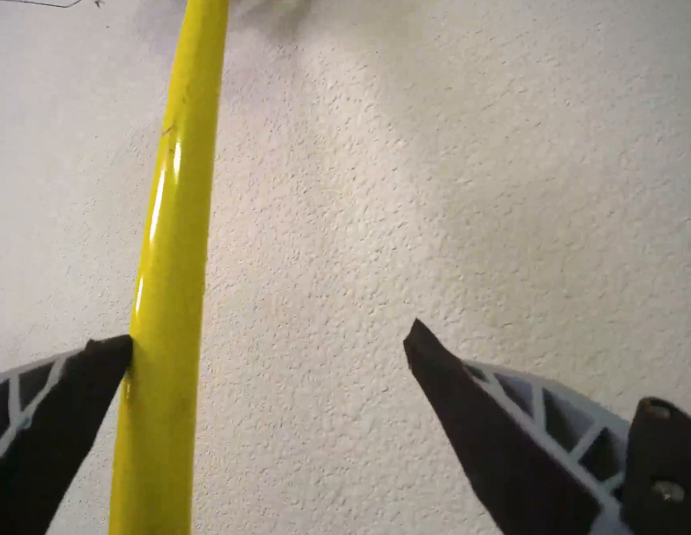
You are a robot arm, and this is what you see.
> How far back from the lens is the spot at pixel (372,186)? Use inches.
9.9 in from the camera.
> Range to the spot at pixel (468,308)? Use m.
It's 0.220 m away.
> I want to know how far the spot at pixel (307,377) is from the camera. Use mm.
About 246 mm.
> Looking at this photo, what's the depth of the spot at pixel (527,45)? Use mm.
Roughly 229 mm.
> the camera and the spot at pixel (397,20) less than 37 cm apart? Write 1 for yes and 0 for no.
1
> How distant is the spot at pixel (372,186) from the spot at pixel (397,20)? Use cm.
~12.4 cm
